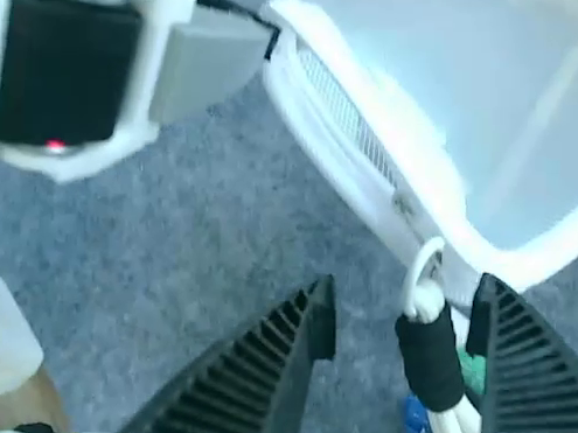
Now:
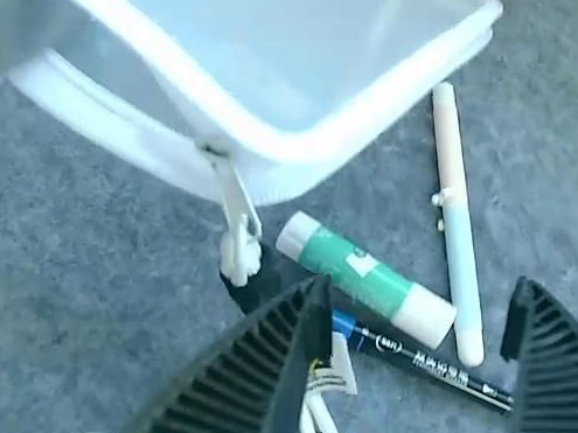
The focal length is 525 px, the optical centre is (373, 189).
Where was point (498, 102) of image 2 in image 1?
out of view
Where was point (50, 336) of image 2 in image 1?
hidden
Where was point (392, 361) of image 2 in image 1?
out of view
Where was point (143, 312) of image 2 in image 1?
hidden
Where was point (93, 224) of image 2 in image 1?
[231, 295]
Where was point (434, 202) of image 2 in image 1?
out of view
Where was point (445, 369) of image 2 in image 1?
out of view
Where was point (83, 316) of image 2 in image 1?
hidden
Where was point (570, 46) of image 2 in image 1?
out of view
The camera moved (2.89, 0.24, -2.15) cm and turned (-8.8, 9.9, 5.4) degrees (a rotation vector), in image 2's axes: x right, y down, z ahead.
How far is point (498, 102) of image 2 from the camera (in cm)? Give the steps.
Same point in image 1: out of view, so can't triangulate
Depth ≈ 28.6 cm
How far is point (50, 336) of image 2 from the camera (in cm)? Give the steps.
Same point in image 1: hidden, so can't triangulate
Depth ≈ 20.6 cm
